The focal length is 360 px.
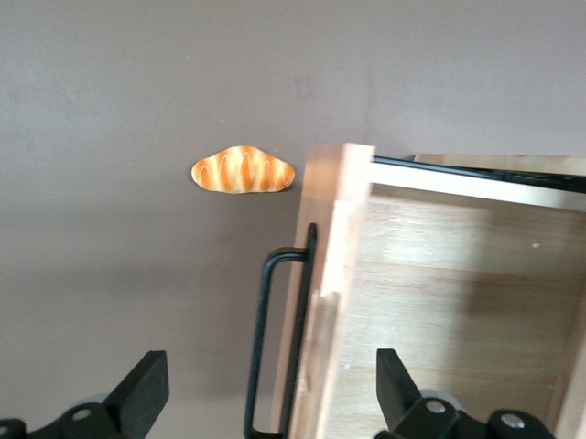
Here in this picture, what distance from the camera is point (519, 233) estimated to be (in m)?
0.329

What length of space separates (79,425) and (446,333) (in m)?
0.325

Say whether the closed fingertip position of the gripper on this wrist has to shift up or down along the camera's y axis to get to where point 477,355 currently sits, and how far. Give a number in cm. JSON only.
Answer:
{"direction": "down", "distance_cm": 7.8}

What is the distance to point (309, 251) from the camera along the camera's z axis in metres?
0.248

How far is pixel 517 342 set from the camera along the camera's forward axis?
1.157 ft

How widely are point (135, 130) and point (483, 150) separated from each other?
502 millimetres

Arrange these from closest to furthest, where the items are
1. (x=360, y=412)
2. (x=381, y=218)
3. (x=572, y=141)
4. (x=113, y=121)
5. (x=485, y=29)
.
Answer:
1. (x=381, y=218)
2. (x=360, y=412)
3. (x=113, y=121)
4. (x=485, y=29)
5. (x=572, y=141)

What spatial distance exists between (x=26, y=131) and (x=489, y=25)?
0.643m

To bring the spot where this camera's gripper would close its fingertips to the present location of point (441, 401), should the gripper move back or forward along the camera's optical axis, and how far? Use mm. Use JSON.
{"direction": "back", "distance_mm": 61}

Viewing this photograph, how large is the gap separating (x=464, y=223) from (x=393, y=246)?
6.9cm

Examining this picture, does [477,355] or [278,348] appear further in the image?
[278,348]

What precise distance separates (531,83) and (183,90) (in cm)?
50.1

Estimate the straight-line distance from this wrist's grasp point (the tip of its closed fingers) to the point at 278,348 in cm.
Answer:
42.0

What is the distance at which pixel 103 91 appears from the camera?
1.499ft

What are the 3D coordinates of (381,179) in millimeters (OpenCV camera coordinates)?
(57, -30, 235)

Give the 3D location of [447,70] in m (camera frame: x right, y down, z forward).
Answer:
(0.216, -0.220, 0.504)

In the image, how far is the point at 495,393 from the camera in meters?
0.363

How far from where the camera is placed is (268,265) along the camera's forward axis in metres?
0.253

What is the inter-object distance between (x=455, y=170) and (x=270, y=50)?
0.315m

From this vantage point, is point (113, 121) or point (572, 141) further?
point (572, 141)

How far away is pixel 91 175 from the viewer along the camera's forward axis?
1.558 ft

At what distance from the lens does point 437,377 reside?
35.2 centimetres

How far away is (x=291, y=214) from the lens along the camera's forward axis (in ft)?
1.701

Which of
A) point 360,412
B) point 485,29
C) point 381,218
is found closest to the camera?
point 381,218

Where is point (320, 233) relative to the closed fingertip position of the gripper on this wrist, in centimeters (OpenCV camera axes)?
(2.9, -4.7, 7.0)

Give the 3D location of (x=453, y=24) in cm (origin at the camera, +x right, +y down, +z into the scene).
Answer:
(22.0, -28.0, 49.2)

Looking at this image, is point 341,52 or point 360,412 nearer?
point 360,412
